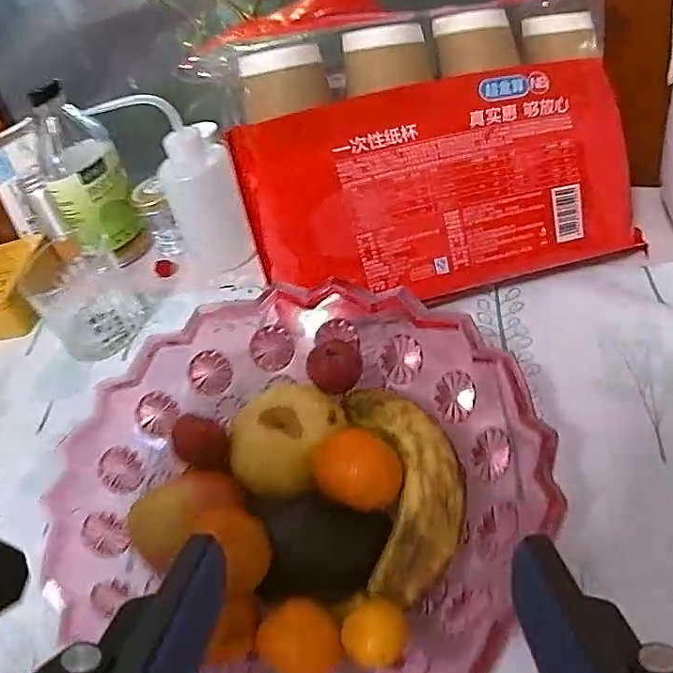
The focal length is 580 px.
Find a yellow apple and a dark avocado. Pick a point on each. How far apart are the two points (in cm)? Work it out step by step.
Yellow apple: at (284, 439), depth ≈ 30.4 cm
Dark avocado: at (320, 538), depth ≈ 27.7 cm
Offset in the image plane ≈ 5.1 cm
Depth offset = 30.4 - 27.7 = 2.7 cm
Straight-line distance = √(offset in the image plane² + depth offset²) = √(5.1² + 2.7²) = 5.8 cm
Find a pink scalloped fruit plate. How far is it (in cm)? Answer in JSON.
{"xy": [489, 387], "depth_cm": 30.8}
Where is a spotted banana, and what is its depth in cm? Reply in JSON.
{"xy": [423, 491], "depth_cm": 28.0}
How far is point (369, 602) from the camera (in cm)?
25.1
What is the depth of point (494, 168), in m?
0.356
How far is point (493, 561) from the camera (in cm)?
26.1
